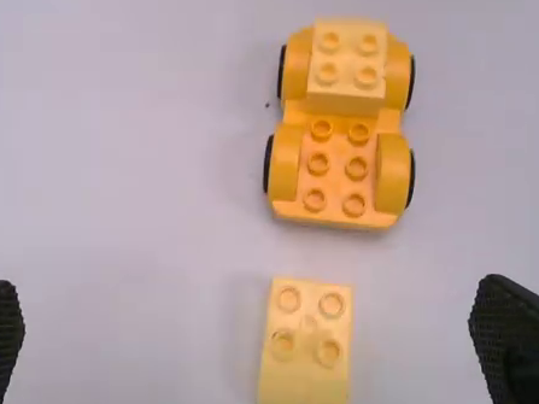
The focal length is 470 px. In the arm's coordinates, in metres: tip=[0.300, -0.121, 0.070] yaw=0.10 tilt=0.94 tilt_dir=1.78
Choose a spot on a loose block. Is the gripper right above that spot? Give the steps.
Loose block: pixel (306, 359)
Spot straight below the gripper: (283, 337)
Error right in the picture ≈ 0.008 m
Error up in the picture ≈ -0.008 m
Picture right, in the arm's axes = (cos(yaw), sin(yaw)) = (cos(0.10), sin(0.10)) = (0.995, 0.100)
Picture up, in the arm's axes = (-sin(yaw), cos(yaw)) = (-0.100, 0.995)
Move = error right * picture right + error up * picture up = 0.008 * (0.995, 0.100) + (-0.008) * (-0.100, 0.995) = (0.009, -0.007) m
Goal = tip + move = (0.300, -0.121) + (0.009, -0.007) = (0.309, -0.128) m
Length of the move = sqrt(0.009^2 + (-0.007)^2) = 0.011 m
Lined up (within 0.02 m)? 0.011 < 0.02, so yes
